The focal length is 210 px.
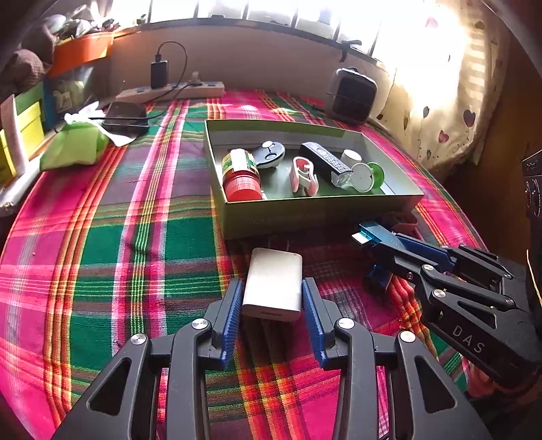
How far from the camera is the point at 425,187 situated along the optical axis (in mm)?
310

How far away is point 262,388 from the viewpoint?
0.09 meters

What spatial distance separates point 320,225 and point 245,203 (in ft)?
0.25

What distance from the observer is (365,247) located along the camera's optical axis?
5.69 inches

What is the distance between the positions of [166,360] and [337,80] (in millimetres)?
521

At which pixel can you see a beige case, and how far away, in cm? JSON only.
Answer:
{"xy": [274, 281], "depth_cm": 11.2}

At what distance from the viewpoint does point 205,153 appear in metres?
0.21

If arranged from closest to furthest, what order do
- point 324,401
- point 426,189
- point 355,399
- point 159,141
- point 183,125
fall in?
point 355,399, point 324,401, point 159,141, point 183,125, point 426,189

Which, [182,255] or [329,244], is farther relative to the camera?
[329,244]

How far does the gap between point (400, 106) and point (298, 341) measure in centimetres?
76.4

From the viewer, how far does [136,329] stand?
0.311 feet

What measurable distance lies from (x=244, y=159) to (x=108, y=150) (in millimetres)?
197

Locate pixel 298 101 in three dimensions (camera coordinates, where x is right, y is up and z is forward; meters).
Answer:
(0.076, 0.345, 0.479)

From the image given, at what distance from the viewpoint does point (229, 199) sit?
0.470 ft

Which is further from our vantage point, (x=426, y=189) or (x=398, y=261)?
(x=426, y=189)

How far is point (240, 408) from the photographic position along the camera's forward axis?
0.265ft

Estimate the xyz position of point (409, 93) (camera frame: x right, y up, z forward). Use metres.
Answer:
(0.471, 0.464, 0.473)

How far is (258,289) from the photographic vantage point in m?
0.11
